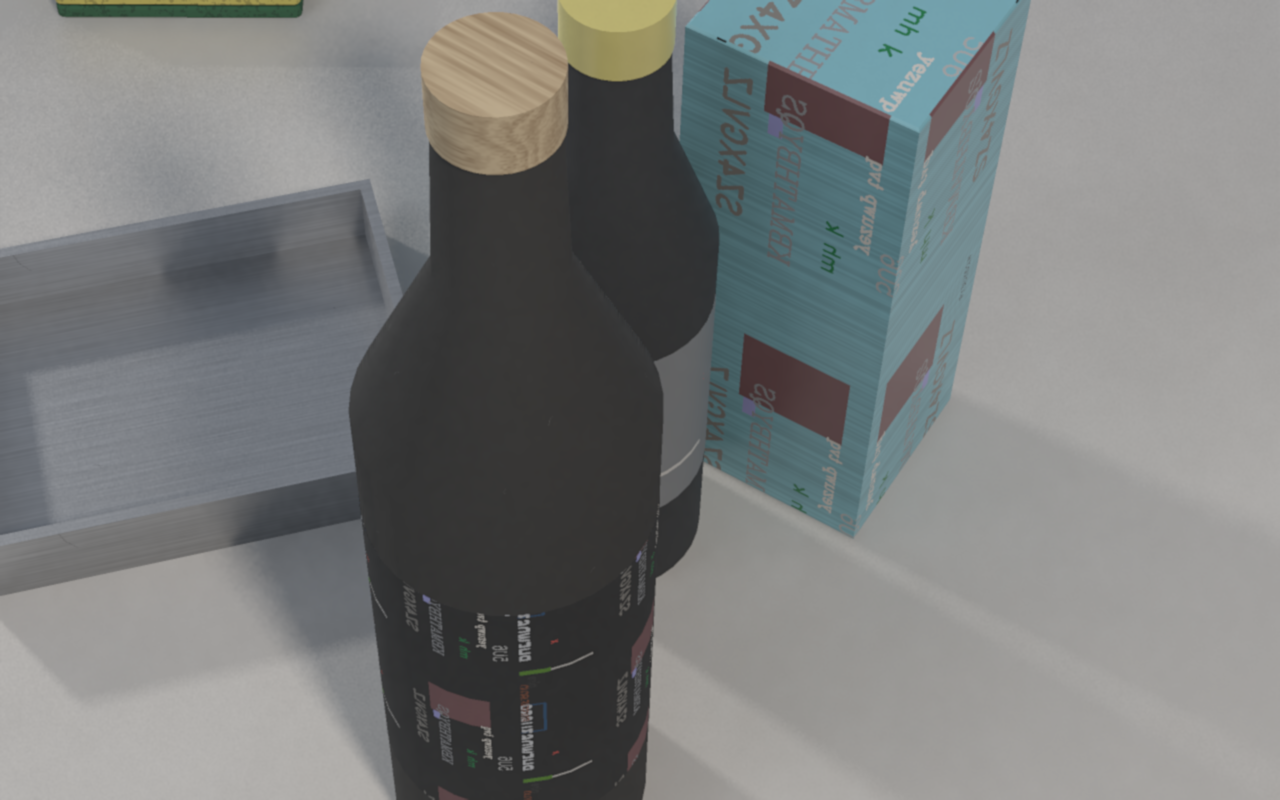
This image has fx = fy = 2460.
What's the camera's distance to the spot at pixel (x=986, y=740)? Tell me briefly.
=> I'd estimate 29.6 inches.
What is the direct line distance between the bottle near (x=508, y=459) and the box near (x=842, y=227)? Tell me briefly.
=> The distance is about 6.5 inches.
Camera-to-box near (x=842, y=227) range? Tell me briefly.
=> Its depth is about 27.0 inches.
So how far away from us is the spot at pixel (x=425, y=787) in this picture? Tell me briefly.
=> Approximately 27.1 inches.
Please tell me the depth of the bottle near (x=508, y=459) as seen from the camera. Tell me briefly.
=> Its depth is about 22.1 inches.
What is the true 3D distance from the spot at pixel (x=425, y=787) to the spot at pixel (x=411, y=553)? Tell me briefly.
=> I'd say 4.8 inches.
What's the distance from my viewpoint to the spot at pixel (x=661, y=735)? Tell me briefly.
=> About 29.5 inches.
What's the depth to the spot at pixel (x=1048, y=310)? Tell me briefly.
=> I'd say 33.6 inches.
